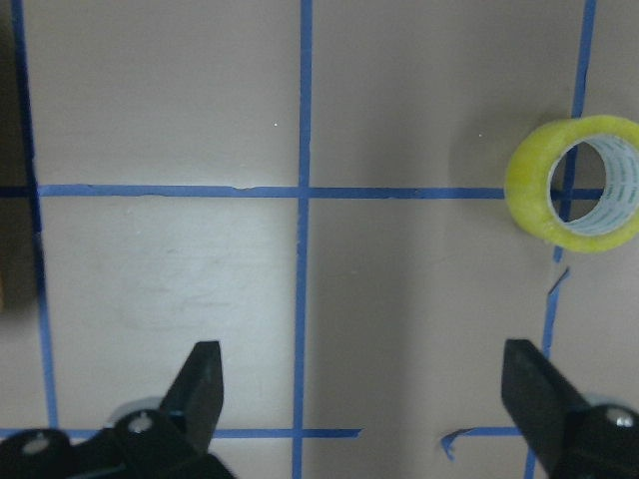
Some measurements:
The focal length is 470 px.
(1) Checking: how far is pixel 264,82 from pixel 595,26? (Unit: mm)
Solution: Around 281 mm.
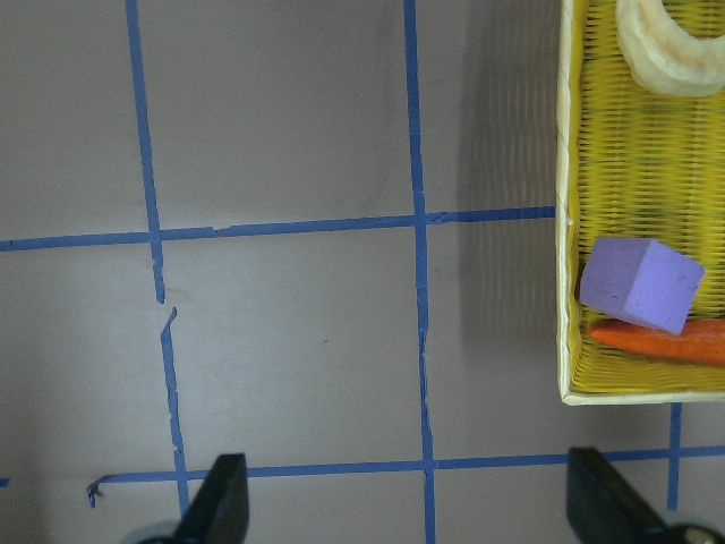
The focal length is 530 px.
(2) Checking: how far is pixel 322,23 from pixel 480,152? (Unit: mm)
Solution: Around 176 mm.
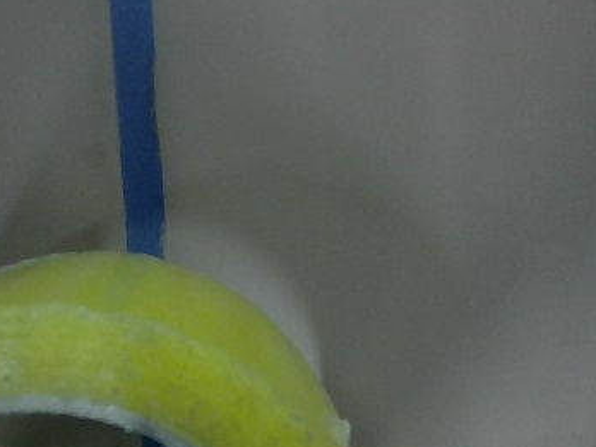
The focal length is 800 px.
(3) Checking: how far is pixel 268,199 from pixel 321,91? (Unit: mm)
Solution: Around 28 mm.
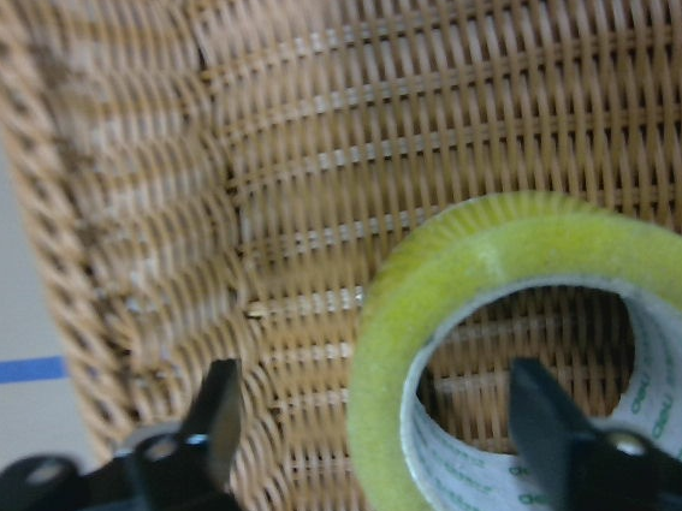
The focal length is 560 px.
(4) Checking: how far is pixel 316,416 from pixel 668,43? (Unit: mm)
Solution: Around 169 mm.
